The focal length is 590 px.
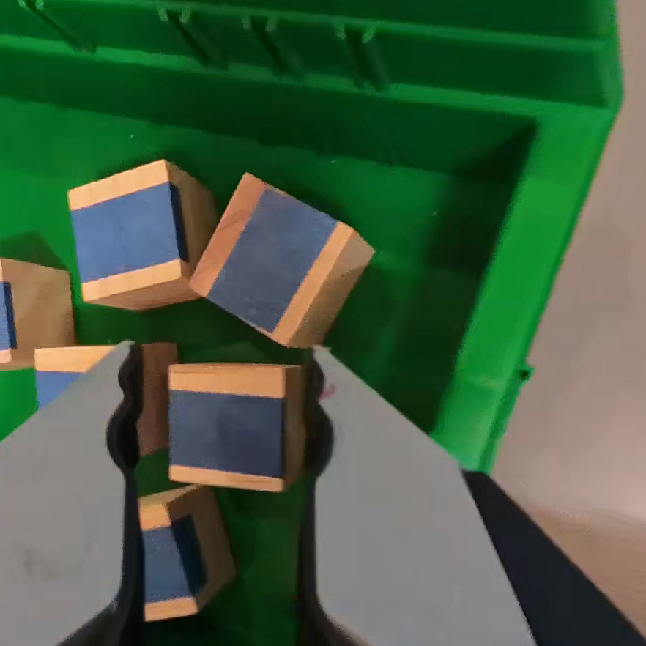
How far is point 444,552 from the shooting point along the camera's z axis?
0.261ft

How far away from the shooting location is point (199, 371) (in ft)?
0.596

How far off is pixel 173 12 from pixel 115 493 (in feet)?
0.401

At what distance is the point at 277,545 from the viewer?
215 mm

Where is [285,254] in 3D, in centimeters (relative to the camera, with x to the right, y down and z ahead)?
(-1.3, -1.8, 18.0)

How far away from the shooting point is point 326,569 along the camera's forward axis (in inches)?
2.91

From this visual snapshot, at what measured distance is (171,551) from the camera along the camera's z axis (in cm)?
18.3

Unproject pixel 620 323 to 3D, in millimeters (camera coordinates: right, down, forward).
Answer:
(87, 3, 198)

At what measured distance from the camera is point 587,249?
0.660 feet

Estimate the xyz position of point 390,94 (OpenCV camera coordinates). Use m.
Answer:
(0.015, -0.056, 0.166)

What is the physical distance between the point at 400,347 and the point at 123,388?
0.120m

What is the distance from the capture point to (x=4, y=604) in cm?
6.2

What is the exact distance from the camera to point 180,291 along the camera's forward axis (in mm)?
205

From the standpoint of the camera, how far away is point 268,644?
21.4cm
